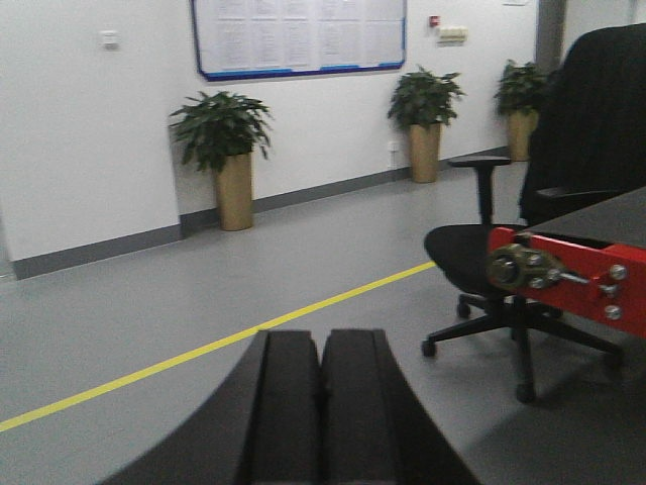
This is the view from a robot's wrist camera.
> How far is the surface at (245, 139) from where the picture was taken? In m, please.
Around 3.342 meters.
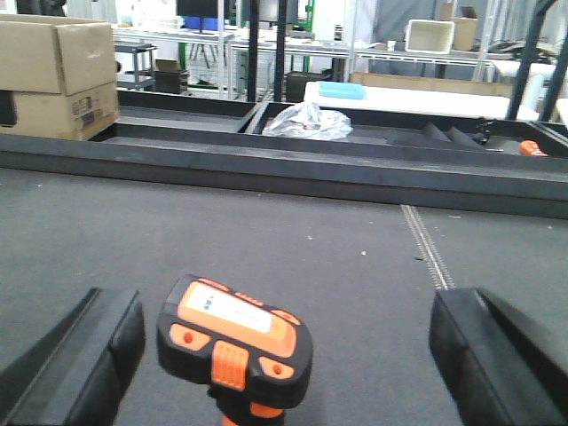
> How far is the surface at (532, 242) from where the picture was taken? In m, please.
Around 0.772 meters.
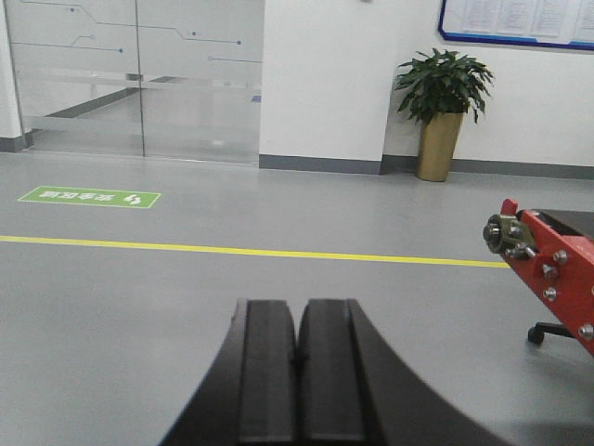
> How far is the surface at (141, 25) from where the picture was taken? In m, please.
Around 3.189 meters.
